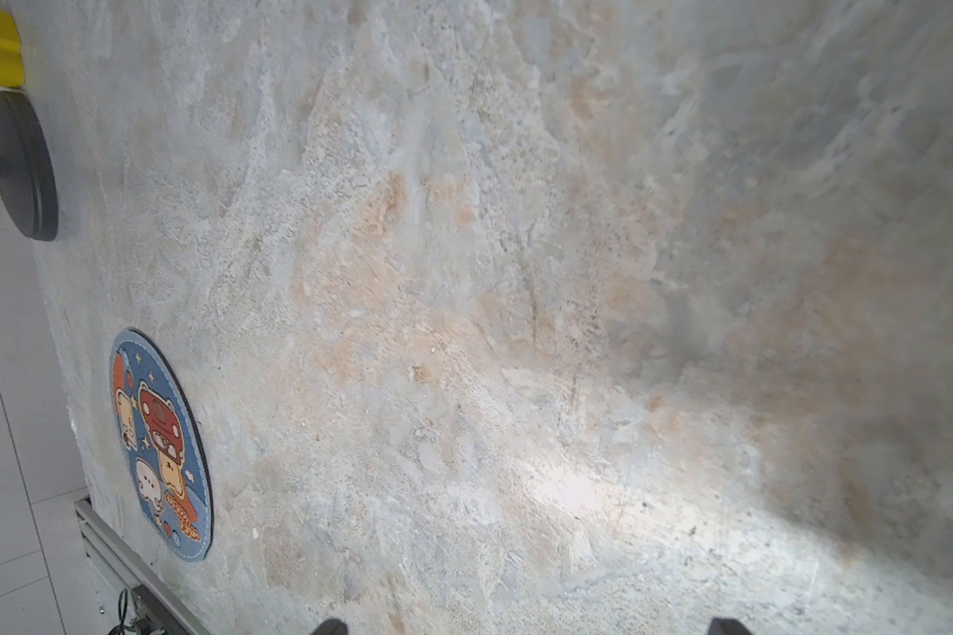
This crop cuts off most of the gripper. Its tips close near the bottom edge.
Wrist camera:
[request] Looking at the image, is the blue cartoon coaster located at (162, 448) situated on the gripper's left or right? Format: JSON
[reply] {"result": "left"}
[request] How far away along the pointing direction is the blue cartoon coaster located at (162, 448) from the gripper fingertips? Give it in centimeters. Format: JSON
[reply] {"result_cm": 24.0}
